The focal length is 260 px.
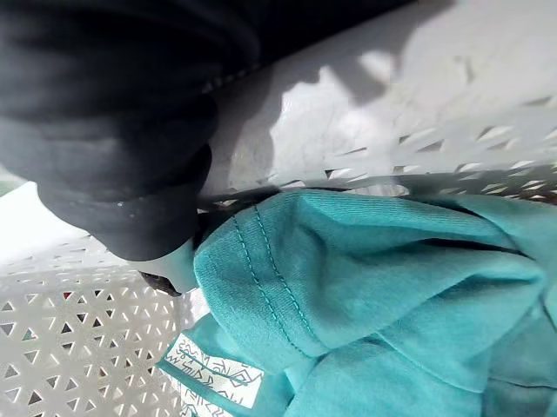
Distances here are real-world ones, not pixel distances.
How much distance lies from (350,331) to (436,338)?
1.44 inches

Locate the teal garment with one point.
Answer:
(365,296)

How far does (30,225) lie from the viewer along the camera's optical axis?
80 mm

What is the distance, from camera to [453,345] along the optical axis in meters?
0.091

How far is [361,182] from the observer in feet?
0.277

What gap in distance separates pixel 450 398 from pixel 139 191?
125mm

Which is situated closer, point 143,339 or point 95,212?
point 95,212

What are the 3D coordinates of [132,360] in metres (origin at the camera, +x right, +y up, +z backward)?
(-0.109, -0.112, -0.206)

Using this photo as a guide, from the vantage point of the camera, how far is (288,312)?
0.077 m

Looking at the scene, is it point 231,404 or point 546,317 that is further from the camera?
point 231,404

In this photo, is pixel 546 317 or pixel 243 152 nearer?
pixel 243 152

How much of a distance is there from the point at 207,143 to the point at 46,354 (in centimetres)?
18.8

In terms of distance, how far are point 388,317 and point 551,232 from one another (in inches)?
2.69

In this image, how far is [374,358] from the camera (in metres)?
0.100

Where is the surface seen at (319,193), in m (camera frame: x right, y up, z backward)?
(0.015, 0.008, -0.081)

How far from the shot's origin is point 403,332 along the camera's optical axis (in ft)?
0.306

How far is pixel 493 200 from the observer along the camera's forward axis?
95 millimetres

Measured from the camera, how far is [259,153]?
0.067 m
